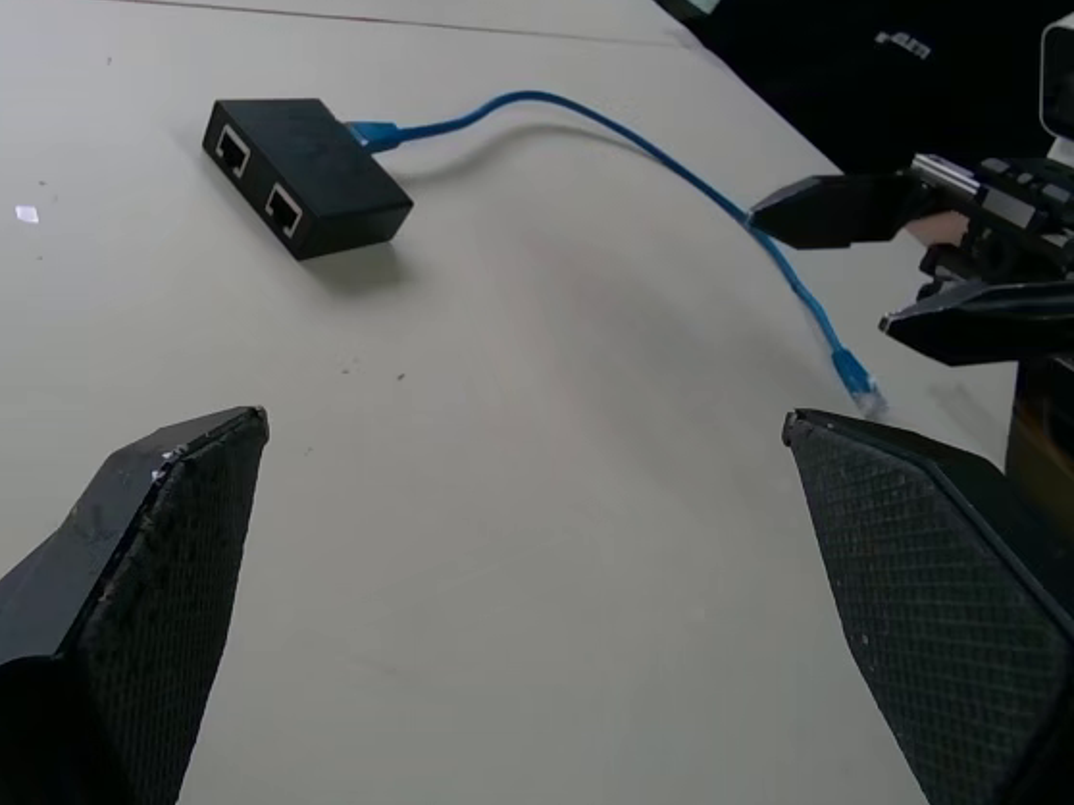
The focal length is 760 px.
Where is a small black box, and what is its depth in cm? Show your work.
Location: (289, 156)
Opposite edges: (241, 101), (365, 243)
Size in pixels = √((365 - 241)² + (243 - 101)²) = 189 px
True size ≈ 6.0 cm
Distance from the camera = focal length · true size / size in pixels = 760 · 6.0 / 189 = 24.1 cm
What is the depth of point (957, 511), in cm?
6.9
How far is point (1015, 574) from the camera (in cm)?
6.1
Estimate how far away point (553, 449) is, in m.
0.241
